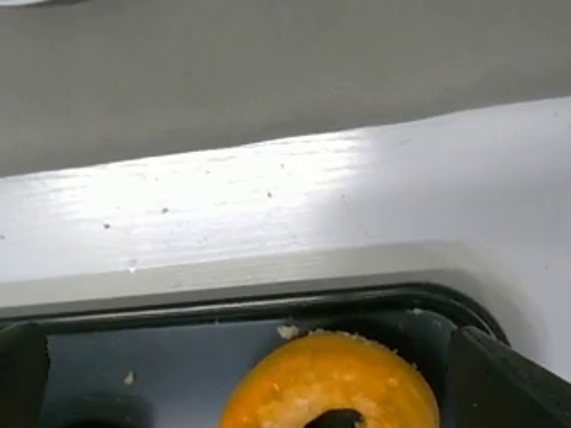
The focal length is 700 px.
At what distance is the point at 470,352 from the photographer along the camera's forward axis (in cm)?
13.3

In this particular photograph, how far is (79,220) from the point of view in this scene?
32.7 cm

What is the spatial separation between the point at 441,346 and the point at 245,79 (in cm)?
13.8

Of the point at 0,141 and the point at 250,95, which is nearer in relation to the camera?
the point at 250,95

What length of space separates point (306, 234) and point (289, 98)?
5.8cm

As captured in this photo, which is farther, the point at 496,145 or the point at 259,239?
the point at 259,239

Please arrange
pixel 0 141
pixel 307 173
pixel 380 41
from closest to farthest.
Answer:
pixel 380 41 < pixel 307 173 < pixel 0 141

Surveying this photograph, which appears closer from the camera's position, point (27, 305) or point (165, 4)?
point (165, 4)

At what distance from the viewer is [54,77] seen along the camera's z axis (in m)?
0.31

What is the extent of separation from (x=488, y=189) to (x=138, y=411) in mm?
192

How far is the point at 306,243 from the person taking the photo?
303 mm

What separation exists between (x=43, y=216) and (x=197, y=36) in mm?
115

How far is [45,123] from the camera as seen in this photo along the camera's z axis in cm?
31.4

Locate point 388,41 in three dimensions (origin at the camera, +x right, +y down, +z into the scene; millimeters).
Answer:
(39, -66, 273)

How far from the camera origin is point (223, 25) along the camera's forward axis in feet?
0.95

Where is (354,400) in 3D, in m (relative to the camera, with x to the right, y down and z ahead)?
(0.027, 0.073, 0.271)

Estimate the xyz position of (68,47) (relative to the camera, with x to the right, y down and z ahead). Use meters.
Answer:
(-0.094, -0.072, 0.306)

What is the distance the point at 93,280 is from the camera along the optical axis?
1.083 ft

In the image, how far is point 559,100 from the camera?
0.27 metres

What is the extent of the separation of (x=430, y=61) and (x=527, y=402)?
18.9 cm

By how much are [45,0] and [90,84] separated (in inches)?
1.53

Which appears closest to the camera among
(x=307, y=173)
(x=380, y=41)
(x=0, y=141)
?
(x=380, y=41)

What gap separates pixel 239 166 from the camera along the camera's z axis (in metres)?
0.30
